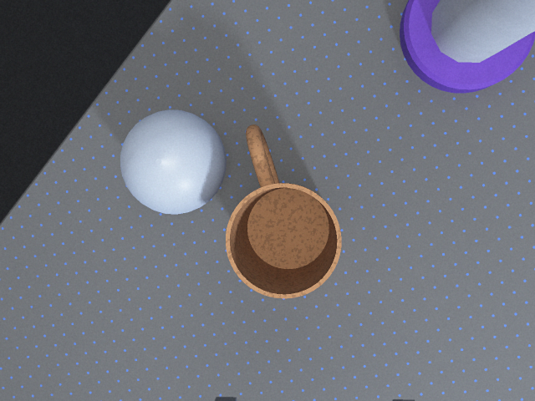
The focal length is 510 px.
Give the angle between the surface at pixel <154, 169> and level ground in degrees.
9
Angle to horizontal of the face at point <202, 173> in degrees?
49
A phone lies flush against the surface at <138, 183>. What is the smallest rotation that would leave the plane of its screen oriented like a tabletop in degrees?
37
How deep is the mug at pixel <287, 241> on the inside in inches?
2.7
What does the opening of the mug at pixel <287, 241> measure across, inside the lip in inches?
2.6
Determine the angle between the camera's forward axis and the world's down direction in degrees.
6
